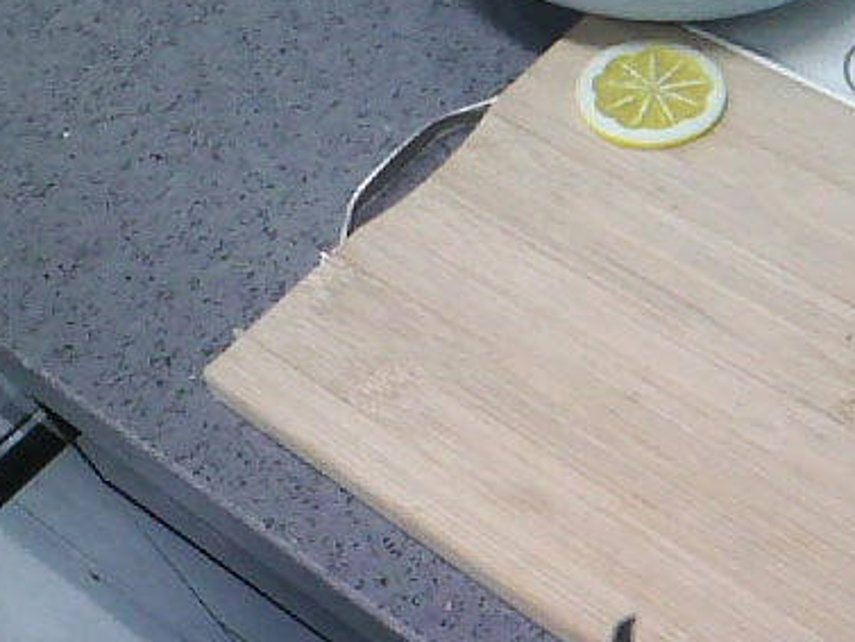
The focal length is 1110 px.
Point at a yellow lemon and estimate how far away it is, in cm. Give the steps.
Location: (649, 94)
Edges: (577, 94), (724, 94)
Size in the image = 724 - 577 = 147 px
True size ~ 5.7 cm
Distance from the camera = focal length * true size / size in the image = 1110 * 5.7 / 147 = 43.0 cm
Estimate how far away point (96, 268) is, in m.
0.421
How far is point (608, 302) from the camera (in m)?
0.392
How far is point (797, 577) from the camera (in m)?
0.339
